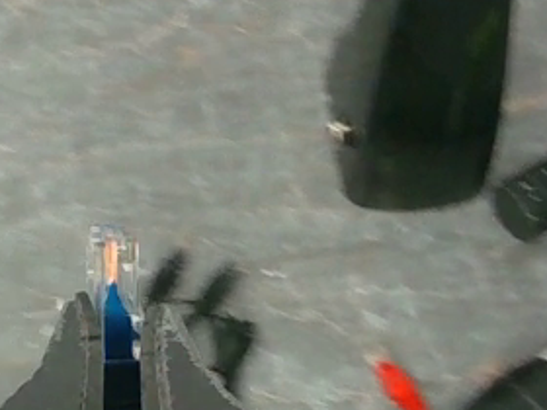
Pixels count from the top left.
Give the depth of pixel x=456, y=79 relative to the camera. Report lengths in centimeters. 44.5 cm
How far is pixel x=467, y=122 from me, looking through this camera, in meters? 0.471 m
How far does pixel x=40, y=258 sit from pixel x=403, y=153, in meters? 0.229 m
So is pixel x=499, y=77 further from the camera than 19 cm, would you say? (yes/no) yes
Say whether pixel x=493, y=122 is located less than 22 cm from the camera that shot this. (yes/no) no
